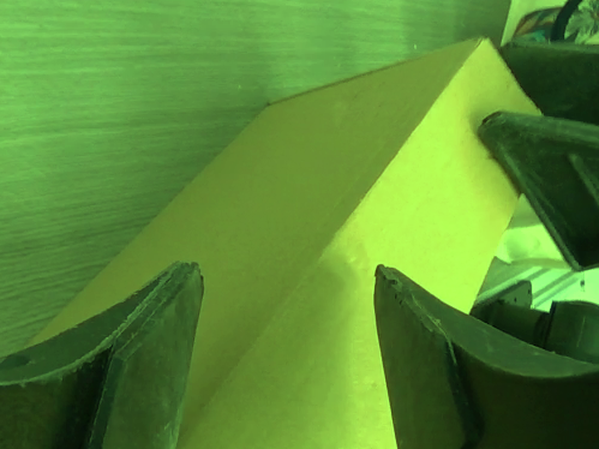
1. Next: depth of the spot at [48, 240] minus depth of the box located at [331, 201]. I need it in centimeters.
~8.3 cm.
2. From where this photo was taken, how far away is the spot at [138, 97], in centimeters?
~29.7 cm.
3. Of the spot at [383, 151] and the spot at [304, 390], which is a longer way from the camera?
The spot at [383, 151].
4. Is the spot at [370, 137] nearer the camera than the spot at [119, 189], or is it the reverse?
The spot at [370, 137].
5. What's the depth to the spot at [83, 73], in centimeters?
~27.5 cm.
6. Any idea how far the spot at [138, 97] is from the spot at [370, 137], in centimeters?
~16.5 cm.
